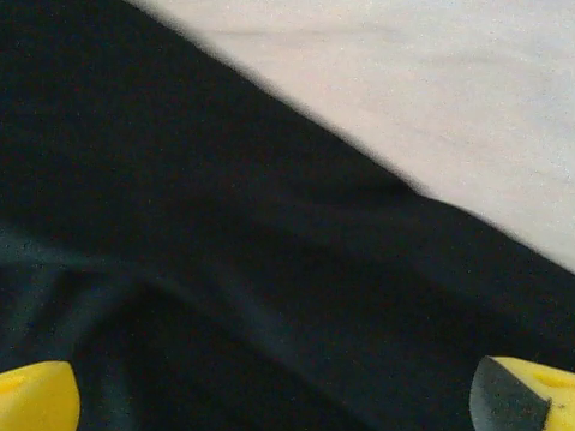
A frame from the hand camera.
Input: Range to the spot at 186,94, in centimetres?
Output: roughly 27 cm
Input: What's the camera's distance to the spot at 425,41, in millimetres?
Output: roughly 281 mm
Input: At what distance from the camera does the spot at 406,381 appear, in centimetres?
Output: roughly 20 cm
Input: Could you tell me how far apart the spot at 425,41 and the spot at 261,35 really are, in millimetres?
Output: roughly 99 mm
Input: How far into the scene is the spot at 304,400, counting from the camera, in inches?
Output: roughly 8 in
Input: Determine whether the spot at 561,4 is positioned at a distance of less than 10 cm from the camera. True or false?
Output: false
